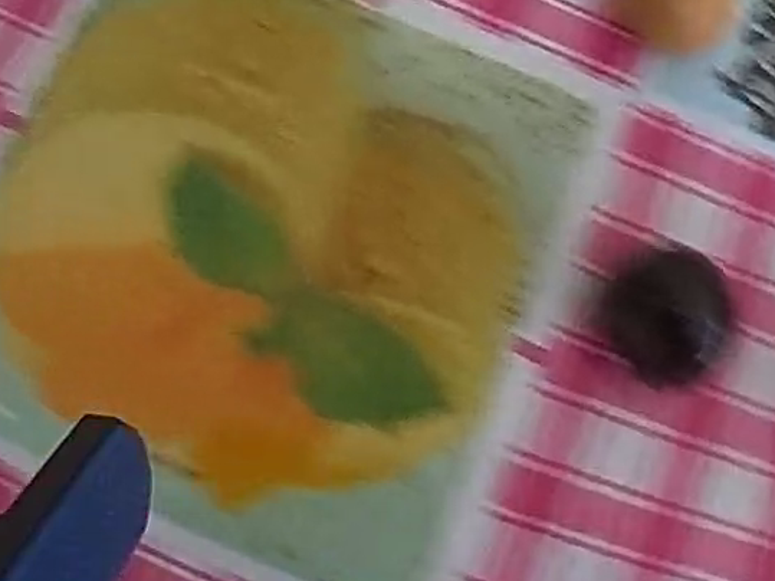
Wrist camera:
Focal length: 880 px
**In image coordinates where y increases downward, which object has the bigger y value: the small brown fruit at (679, 2) or the dark plum?**
the dark plum

**Gust hitting the small brown fruit at (679, 2) on its centre-facing side: would it move right or left in the photo?**
right

